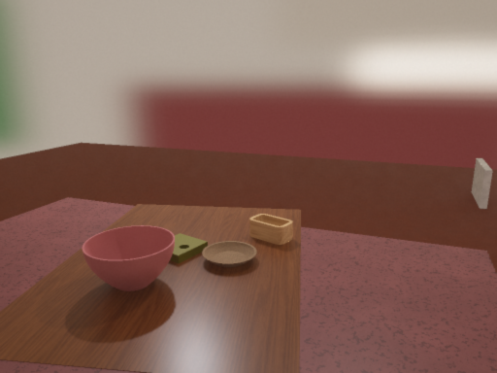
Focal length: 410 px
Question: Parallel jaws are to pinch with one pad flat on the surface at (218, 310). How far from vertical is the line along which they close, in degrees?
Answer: 0 deg

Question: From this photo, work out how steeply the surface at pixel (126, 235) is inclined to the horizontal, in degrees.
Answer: 76 deg

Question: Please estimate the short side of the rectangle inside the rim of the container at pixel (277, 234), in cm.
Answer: 3.2 cm

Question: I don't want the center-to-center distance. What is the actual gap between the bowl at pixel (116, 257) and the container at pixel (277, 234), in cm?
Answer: 17.4 cm

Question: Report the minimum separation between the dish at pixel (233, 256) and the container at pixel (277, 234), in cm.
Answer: 5.1 cm

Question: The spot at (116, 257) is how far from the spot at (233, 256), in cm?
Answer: 17.3 cm

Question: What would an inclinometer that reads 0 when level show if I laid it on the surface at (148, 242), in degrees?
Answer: 66 deg

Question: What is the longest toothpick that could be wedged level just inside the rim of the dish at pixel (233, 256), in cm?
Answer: 7.7 cm

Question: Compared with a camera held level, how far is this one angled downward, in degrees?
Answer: 15 deg

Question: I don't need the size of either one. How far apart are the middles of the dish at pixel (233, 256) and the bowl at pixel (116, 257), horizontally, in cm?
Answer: 14.8 cm

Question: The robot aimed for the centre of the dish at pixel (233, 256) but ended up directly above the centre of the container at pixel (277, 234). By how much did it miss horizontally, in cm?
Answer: 11.5 cm

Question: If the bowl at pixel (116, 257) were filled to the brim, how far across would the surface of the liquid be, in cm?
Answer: 11.5 cm

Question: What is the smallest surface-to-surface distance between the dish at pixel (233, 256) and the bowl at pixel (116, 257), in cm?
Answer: 5.7 cm

